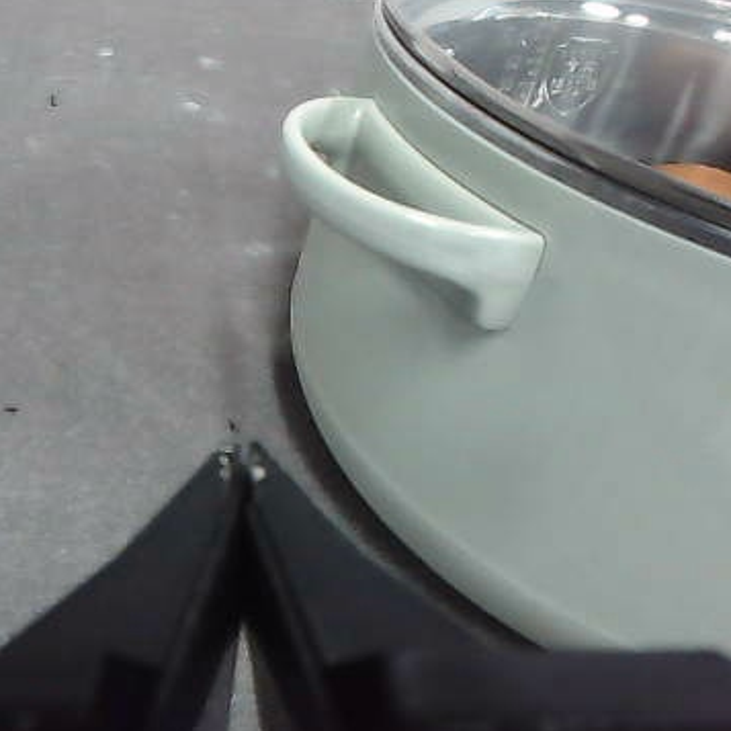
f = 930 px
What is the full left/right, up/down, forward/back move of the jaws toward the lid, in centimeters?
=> right by 13.5 centimeters / up by 2.3 centimeters / forward by 22.7 centimeters
